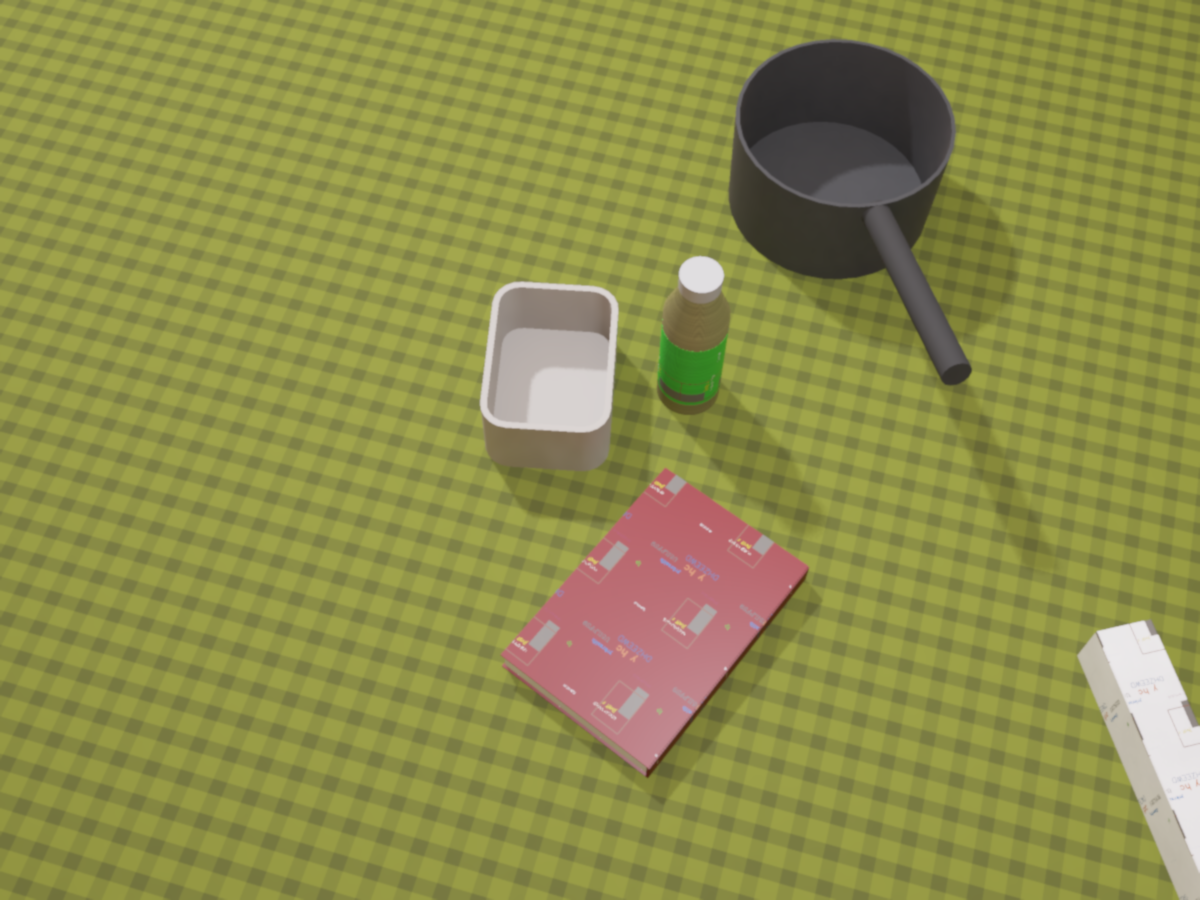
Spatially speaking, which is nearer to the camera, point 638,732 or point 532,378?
point 638,732

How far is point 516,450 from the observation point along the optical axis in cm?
108.5

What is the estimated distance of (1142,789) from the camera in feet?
3.21

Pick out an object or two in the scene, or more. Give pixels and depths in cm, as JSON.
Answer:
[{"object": "book", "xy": [654, 620], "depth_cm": 102.5}, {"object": "bottle", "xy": [693, 339], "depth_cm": 104.1}]

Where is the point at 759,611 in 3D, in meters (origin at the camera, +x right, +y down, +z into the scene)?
(0.110, 0.112, 1.029)

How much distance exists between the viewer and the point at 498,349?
44.49 inches

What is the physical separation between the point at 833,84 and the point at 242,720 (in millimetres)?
689

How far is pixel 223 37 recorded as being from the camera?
1315 mm

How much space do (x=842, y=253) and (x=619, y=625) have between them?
0.35 meters

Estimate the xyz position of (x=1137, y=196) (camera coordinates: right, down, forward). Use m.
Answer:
(0.447, -0.211, 1.239)

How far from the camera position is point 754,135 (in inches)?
48.99

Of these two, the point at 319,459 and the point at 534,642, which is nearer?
the point at 534,642

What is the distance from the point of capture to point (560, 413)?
1.13 meters

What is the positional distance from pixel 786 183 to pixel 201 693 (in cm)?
61.7

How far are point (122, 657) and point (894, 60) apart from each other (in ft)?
2.44

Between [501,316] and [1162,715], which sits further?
[501,316]

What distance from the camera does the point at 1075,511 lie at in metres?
1.09

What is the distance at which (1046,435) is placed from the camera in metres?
1.12
